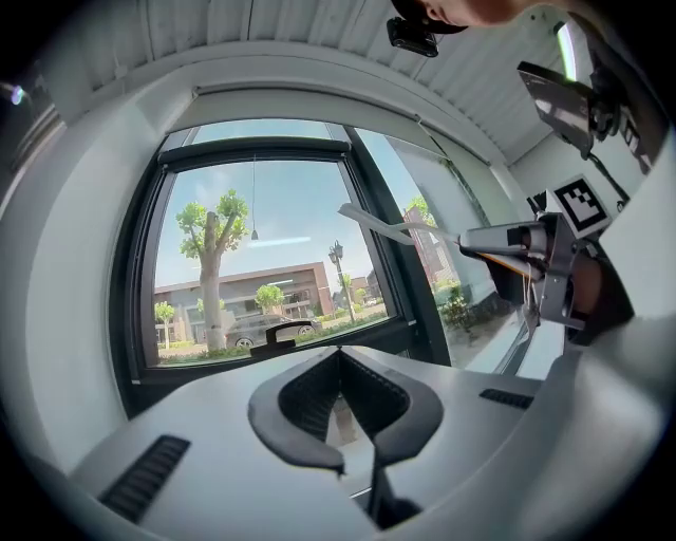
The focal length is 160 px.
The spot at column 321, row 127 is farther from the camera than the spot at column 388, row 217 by 136 millimeters.
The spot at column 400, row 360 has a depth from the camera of 79 millimeters.
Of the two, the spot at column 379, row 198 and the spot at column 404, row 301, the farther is the spot at column 379, row 198.
